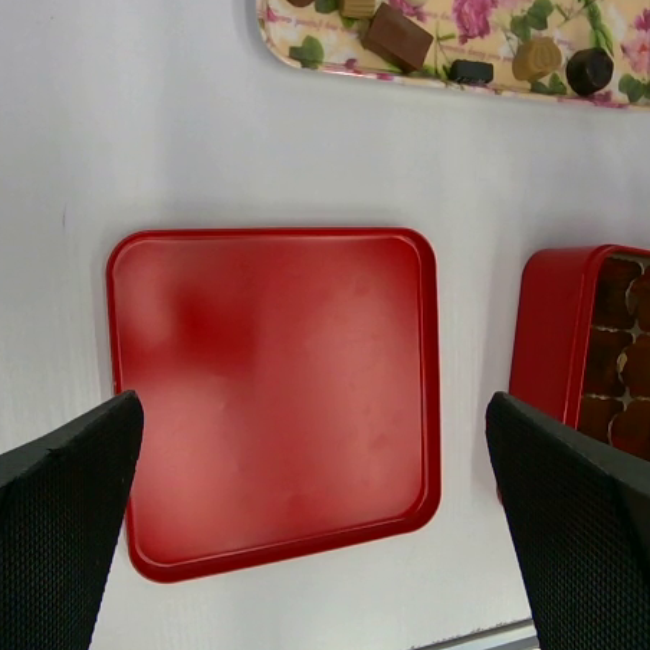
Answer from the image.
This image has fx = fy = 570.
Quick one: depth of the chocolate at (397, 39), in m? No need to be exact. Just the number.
0.31
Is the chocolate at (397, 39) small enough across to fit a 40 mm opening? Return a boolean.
True
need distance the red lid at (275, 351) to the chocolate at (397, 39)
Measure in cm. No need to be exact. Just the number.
18
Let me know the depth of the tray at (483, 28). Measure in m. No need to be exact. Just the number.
0.34
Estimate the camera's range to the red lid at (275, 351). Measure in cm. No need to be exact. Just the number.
32
